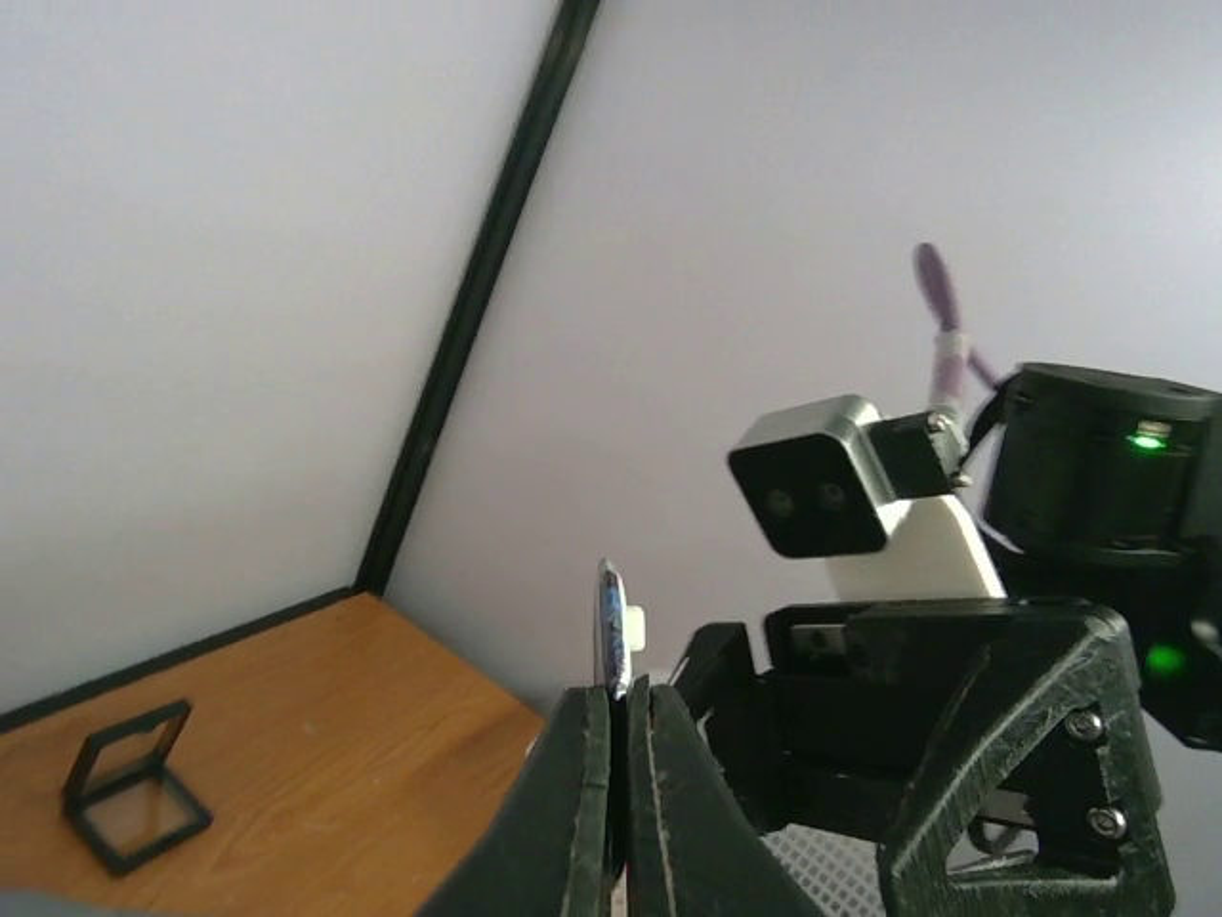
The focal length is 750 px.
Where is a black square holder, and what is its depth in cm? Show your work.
Pixel: (96, 784)
Edges: (113, 724), (162, 853)
Size in pixels = √((162 − 113)² + (853 − 724)²) = 138 px
Physical size ≈ 9.8 cm
Depth = focal length × physical size ÷ size in pixels = 750 × 9.8 ÷ 138 = 53.3 cm
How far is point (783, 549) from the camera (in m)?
0.227
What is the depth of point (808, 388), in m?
0.705
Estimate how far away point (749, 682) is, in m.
0.238
